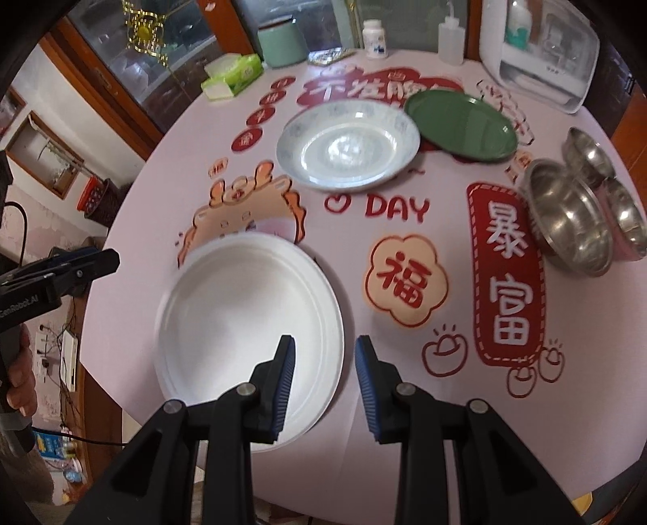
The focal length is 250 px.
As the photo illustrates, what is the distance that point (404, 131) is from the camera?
0.264 metres

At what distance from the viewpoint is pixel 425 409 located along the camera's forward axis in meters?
0.066

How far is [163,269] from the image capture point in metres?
0.298

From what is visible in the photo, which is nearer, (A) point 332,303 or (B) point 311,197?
(A) point 332,303

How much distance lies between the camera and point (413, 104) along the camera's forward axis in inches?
11.30

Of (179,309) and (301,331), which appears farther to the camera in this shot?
(179,309)

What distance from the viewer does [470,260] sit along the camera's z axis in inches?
8.61

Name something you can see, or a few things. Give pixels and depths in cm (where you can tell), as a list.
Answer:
- white appliance (542,53)
- blue-patterned plate (348,145): 28.8 cm
- green plate (461,121): 27.5 cm
- tissue pack (235,75): 39.3 cm
- green canister (281,45)
- large white plate (247,319): 24.2 cm

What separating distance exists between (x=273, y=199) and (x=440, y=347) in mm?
250

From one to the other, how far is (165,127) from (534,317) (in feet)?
4.741

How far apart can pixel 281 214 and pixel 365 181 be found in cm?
10.4

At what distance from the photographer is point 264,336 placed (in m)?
0.233

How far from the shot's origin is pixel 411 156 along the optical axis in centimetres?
23.8

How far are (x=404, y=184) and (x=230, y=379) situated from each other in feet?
0.941

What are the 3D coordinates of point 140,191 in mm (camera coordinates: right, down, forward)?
(-390, -184, 391)

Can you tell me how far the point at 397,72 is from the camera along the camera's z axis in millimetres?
354

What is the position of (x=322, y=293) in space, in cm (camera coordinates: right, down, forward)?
(-0.2, 1.4, 21.9)

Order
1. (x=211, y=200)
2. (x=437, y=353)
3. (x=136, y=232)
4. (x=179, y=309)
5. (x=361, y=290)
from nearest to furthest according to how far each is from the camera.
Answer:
(x=437, y=353) → (x=361, y=290) → (x=179, y=309) → (x=211, y=200) → (x=136, y=232)
